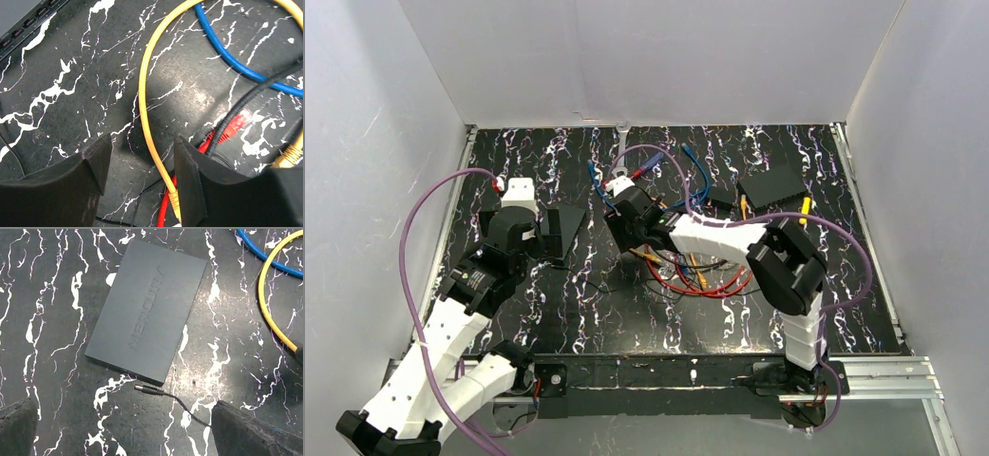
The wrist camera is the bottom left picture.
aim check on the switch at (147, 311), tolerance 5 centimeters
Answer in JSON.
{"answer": false}
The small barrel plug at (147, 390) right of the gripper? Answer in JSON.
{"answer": true}
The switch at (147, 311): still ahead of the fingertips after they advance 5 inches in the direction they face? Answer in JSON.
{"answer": true}
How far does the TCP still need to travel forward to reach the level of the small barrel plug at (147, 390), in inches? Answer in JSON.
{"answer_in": 5.1}
